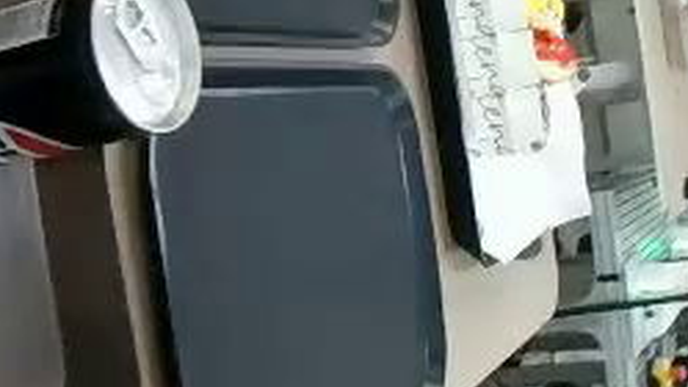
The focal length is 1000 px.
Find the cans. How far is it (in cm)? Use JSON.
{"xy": [37, 70], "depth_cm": 27.4}
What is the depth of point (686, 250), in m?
2.80
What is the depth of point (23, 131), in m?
0.29
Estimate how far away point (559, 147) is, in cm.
103.2
